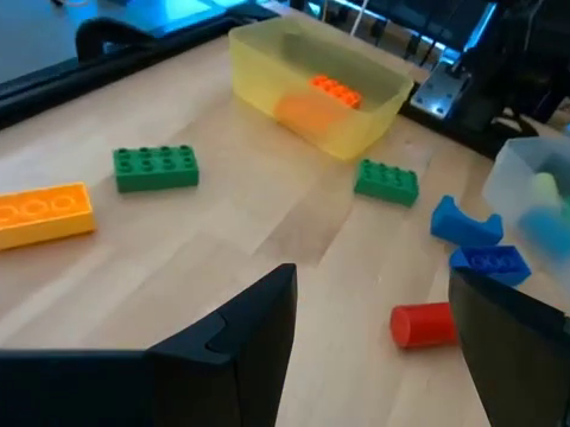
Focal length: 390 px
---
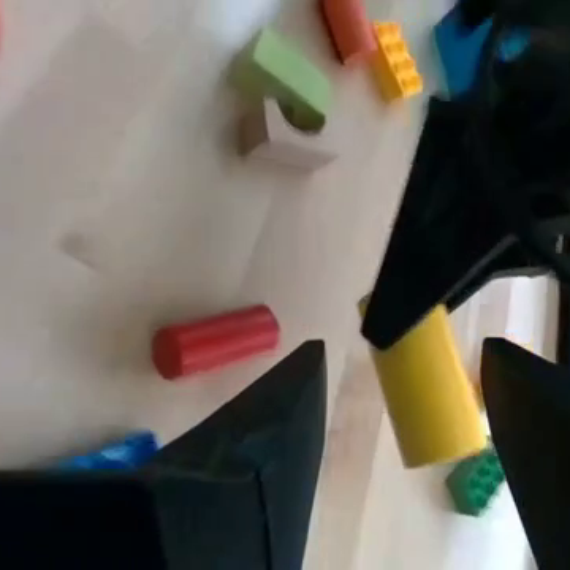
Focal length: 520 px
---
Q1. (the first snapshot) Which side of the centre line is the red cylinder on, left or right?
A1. right

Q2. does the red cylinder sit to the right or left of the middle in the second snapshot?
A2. left

